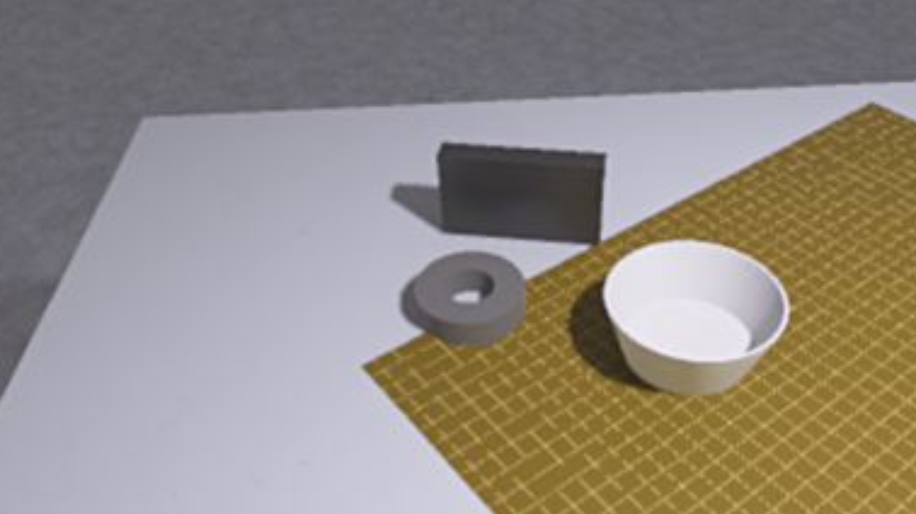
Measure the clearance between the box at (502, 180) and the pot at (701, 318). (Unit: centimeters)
around 6 centimeters
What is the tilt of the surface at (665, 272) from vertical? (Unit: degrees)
around 18 degrees
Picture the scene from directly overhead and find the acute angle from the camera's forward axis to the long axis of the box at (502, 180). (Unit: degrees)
around 76 degrees
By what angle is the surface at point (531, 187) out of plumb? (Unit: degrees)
around 0 degrees
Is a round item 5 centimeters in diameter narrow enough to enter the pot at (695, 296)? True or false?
true
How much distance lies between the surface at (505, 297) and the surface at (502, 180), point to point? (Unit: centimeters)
around 9 centimeters
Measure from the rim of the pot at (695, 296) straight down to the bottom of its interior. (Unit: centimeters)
around 4 centimeters
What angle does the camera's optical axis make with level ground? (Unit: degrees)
around 38 degrees
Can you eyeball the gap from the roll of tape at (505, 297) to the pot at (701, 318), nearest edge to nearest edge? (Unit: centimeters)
around 6 centimeters
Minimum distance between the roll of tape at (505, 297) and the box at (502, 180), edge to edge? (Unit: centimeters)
around 4 centimeters
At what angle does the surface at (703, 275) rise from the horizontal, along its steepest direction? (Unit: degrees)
around 72 degrees
